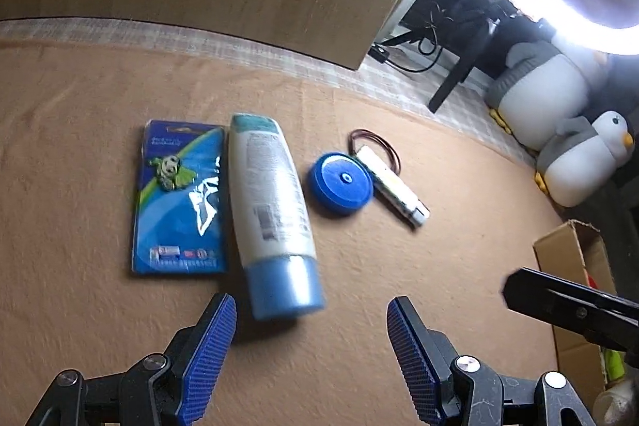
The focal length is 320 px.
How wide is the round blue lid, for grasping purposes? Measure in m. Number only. 0.049
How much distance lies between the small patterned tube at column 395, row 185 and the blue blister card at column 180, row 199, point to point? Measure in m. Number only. 0.169
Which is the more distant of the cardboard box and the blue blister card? cardboard box
